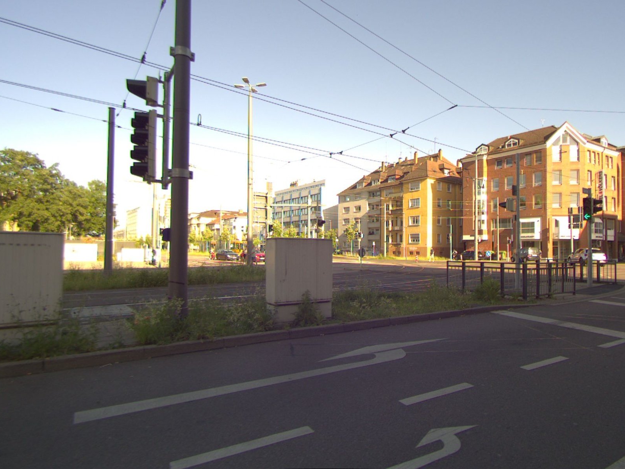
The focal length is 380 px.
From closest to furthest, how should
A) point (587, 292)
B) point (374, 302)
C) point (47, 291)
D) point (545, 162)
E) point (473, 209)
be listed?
point (47, 291)
point (374, 302)
point (587, 292)
point (473, 209)
point (545, 162)

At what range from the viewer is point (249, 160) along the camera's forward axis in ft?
103

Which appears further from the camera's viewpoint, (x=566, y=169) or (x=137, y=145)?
(x=566, y=169)

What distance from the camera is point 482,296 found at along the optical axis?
938 centimetres

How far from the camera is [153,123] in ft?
22.3

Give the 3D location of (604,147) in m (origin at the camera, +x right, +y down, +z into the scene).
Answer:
(45.43, -12.89, 57.86)

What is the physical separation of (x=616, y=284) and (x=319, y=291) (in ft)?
39.9

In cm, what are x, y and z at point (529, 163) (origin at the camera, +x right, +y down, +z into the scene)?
(3335, -1049, 5764)

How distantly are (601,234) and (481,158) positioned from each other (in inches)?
843

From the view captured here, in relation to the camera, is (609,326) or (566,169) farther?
(566,169)

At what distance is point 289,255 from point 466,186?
6520 centimetres

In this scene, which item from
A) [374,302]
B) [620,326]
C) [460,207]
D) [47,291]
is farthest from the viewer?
[460,207]

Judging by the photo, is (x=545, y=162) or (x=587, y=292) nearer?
(x=587, y=292)

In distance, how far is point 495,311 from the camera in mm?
7464

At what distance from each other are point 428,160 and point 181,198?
7658 cm

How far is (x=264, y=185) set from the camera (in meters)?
34.2

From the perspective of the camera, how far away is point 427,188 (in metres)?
72.5

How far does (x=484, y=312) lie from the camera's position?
24.3 ft

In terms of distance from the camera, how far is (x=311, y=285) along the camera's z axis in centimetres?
676

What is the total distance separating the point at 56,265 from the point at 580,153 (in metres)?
66.6

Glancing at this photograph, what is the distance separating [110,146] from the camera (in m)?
15.1

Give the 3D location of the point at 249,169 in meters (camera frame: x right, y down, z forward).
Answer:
(-5.04, -5.08, 31.31)

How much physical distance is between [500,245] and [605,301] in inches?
2243
